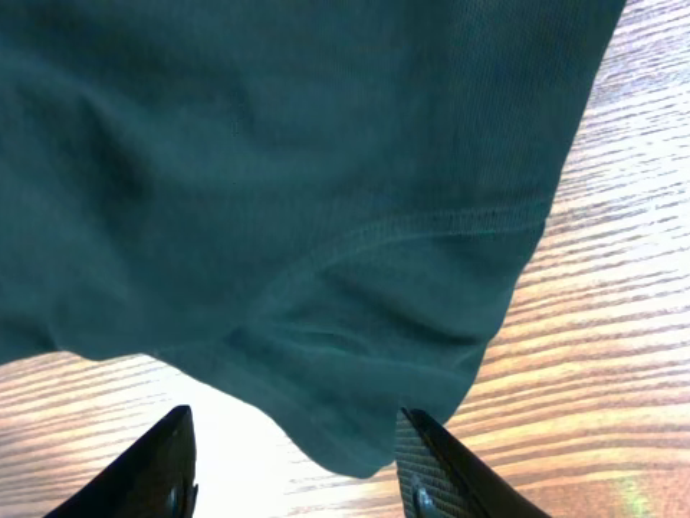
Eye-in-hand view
Relative to the camera, pixel 610,389 sits at a depth of 20.3 cm.
Between pixel 572,371 and pixel 190,476, the object deeper in the scene is pixel 572,371.
Pixel 138,387 and pixel 35,465 differ in depth, and the closer of them is pixel 138,387.
The z-distance from the camera to pixel 68,376 is 22.3 cm.
